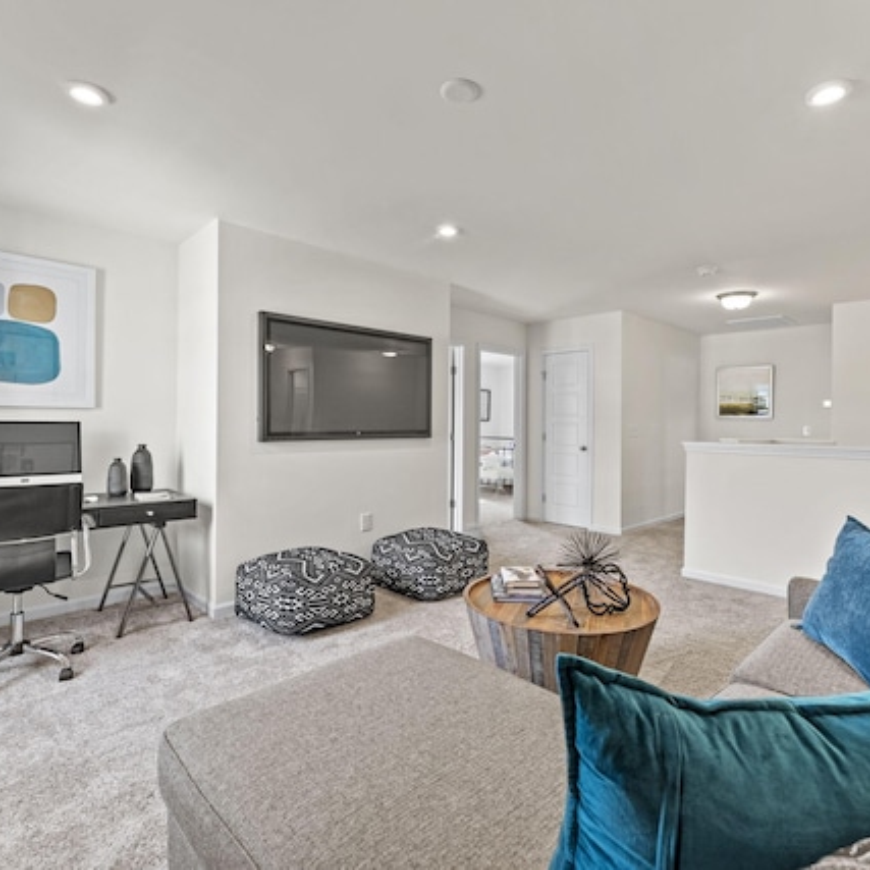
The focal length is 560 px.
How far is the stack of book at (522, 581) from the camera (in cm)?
236.5
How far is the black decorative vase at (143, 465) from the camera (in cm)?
347.4
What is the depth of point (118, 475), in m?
3.416
